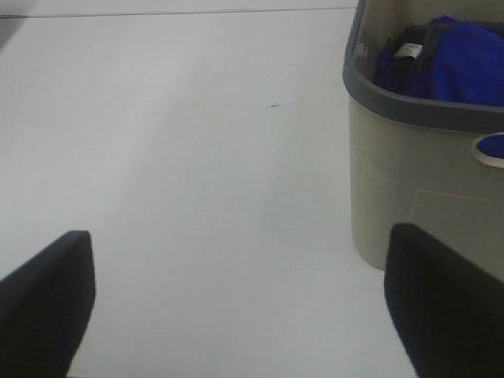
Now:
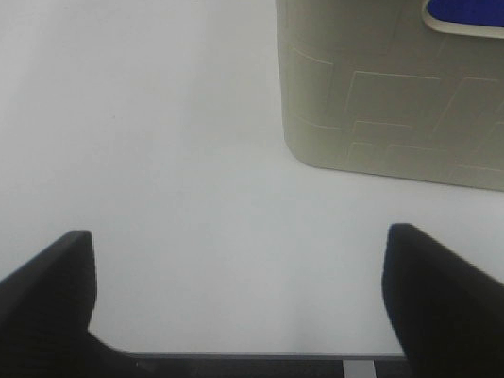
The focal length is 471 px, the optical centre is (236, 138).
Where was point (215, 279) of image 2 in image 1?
[289, 366]
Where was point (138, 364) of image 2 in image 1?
out of view
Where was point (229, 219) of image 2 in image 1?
[302, 311]
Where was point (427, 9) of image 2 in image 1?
[477, 148]
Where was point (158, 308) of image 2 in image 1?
out of view
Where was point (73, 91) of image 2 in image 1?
[170, 185]
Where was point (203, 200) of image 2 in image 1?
[278, 291]
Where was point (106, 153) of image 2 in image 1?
[195, 241]
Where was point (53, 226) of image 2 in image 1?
[150, 303]
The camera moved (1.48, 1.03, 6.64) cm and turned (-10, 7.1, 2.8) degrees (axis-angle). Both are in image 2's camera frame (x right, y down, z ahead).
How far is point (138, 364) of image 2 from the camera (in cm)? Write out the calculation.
In image 1: out of view, so can't triangulate
Depth: about 30.0 cm
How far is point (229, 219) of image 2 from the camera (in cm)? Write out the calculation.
In image 1: (302, 311)
Lens distortion: small
Corrected for the turn = (302, 311) rotated by (10, -7.1, -2.8) degrees = (247, 219)
Parallax in x = 247 - 229 = 18 px
Pixels from centre = 247 - 236 = 11 px
Depth = (focal length * move right - pixels from centre * move ahead) / parallax = (471 * 1.48 - 11 * 6.64) / 18 = (697.08 - 73.04) / 18 = 624.04 / 18 = 34.7 cm
